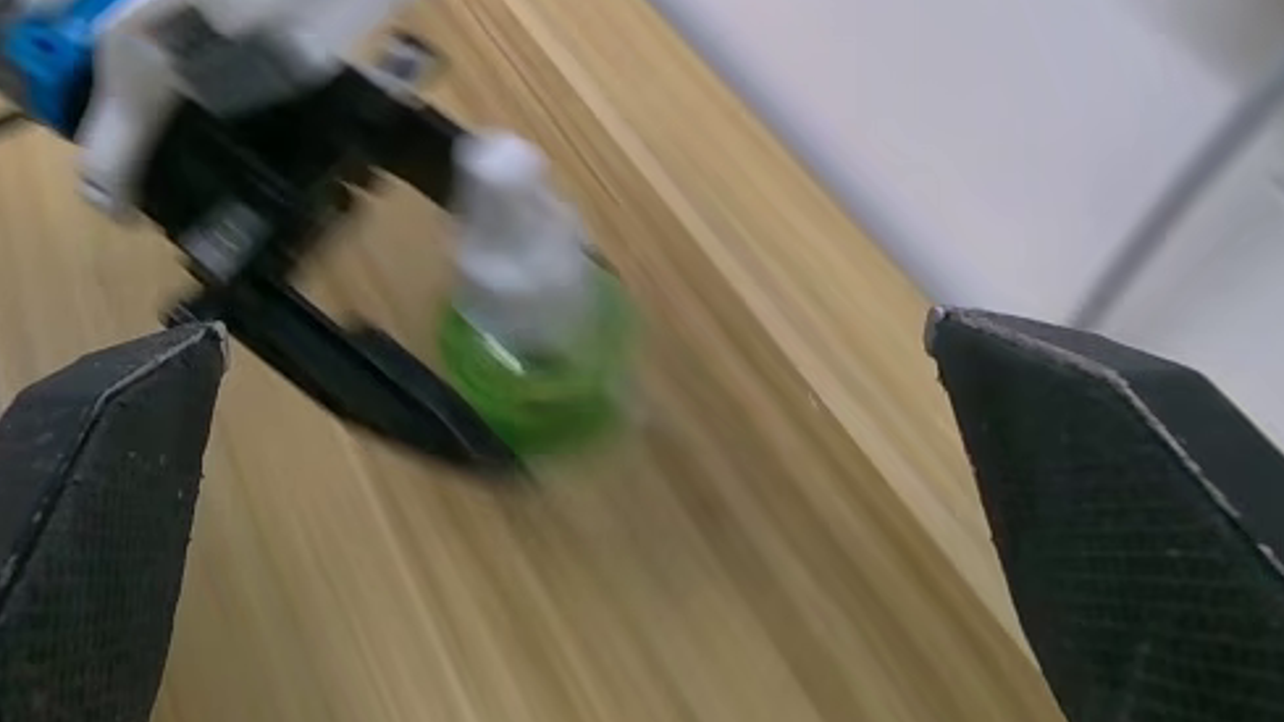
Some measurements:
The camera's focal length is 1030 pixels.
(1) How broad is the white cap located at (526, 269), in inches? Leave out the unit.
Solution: 1.2
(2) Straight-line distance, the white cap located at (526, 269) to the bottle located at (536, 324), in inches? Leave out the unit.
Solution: 0.7
